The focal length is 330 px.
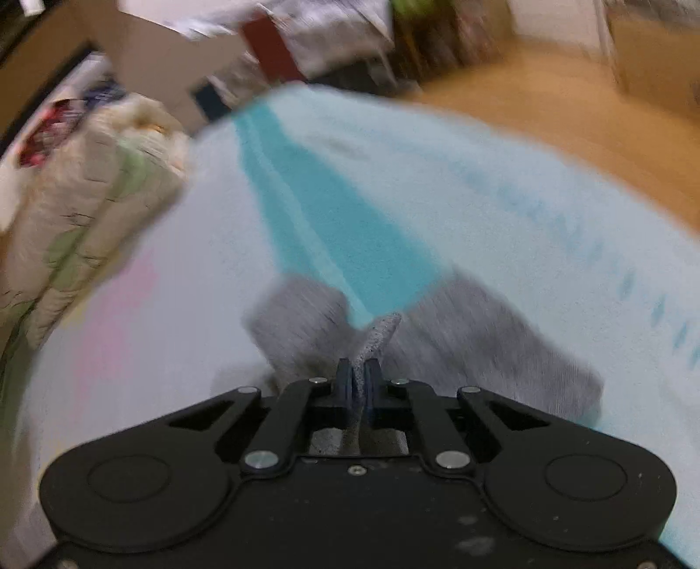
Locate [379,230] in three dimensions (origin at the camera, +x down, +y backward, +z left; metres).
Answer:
(-0.063, -0.334, -0.022)

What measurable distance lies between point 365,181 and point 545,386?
326 millimetres

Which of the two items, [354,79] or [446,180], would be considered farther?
[354,79]

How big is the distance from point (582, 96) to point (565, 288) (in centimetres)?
148.4

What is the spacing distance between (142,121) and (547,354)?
3.353ft

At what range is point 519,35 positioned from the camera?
162.2 cm

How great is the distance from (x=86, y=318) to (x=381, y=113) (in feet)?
2.421

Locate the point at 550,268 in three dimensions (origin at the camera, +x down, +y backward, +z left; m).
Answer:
(-0.018, -0.233, -0.157)

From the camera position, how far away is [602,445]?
5.1 centimetres

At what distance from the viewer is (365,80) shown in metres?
1.440

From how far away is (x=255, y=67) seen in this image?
2.816ft

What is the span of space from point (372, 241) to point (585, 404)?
0.245m

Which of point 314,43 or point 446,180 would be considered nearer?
point 446,180

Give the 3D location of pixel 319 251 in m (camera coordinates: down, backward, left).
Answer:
(-0.043, -0.348, 0.042)

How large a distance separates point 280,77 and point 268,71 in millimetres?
50

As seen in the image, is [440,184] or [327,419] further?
[440,184]

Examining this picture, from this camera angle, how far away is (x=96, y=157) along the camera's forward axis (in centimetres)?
44.2

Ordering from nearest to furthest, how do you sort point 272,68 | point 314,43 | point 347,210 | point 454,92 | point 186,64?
point 347,210
point 186,64
point 272,68
point 314,43
point 454,92

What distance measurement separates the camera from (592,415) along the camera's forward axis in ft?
0.481

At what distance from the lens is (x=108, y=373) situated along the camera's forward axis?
1.195ft

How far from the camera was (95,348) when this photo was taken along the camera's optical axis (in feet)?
1.384

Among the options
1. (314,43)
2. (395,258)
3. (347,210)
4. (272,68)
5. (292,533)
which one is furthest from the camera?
(314,43)

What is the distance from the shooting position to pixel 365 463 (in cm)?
5.7
